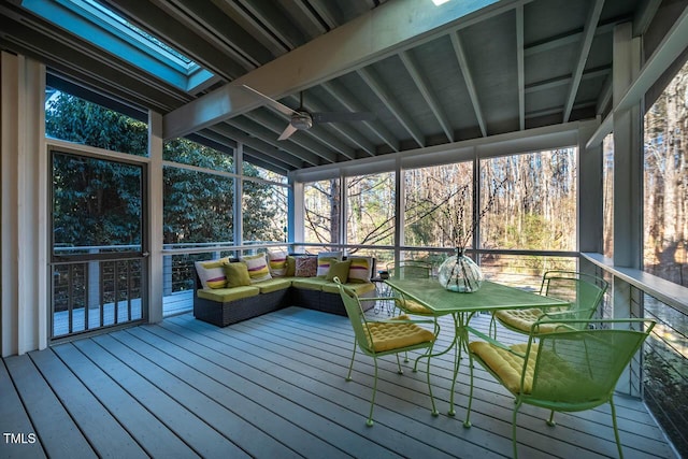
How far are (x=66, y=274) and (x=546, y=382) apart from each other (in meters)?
4.75

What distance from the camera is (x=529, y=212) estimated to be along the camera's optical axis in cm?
455

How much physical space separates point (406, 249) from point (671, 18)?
12.9 feet

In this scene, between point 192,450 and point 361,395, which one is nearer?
point 192,450

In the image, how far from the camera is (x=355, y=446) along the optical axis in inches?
69.7

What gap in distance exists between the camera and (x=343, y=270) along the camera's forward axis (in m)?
4.81

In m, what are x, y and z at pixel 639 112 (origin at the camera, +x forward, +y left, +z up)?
(2.29, -2.32, 0.92)

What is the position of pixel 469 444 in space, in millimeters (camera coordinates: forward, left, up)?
(1781, -767, -1317)

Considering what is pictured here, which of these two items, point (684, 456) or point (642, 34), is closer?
point (684, 456)

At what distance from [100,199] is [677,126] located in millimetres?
5406

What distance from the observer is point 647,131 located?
215 centimetres

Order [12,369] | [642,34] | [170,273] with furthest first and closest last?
[170,273], [12,369], [642,34]

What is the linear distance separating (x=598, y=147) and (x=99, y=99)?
6.36 metres

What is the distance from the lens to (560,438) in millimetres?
1835

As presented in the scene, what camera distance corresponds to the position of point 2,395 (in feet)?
7.50

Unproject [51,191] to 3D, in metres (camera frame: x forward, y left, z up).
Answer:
(3.27, 3.30, 0.42)

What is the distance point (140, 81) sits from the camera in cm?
352

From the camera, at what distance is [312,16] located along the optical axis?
246 centimetres

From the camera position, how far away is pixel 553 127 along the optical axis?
401 cm

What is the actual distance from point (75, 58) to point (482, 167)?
5.39 meters

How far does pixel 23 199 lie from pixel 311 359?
3446 mm

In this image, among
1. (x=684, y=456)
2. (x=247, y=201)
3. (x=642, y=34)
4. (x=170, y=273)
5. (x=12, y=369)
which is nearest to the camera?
(x=684, y=456)
